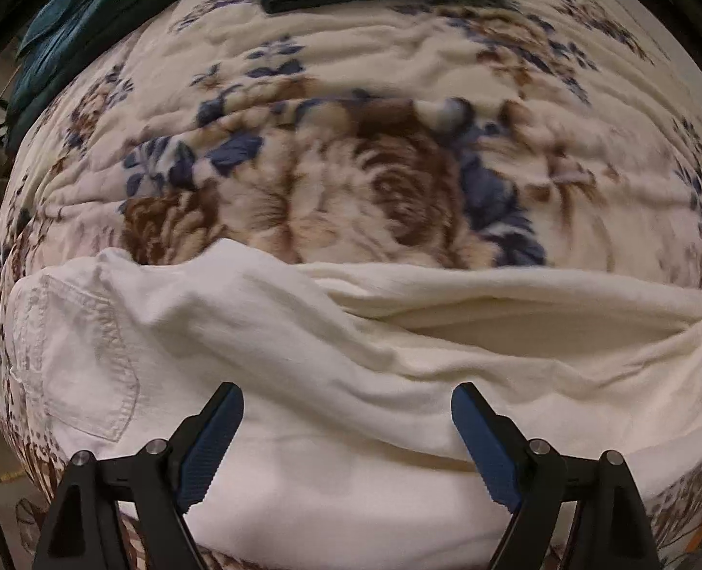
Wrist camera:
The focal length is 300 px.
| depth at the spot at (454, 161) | 18 cm |
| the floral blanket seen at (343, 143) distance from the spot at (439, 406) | 17 cm |
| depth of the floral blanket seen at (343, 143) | 19 cm |
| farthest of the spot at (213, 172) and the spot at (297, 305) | the spot at (213, 172) |
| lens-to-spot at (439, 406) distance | 12 cm |
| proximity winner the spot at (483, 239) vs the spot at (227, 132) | the spot at (483, 239) |
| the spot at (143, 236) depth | 19 cm |
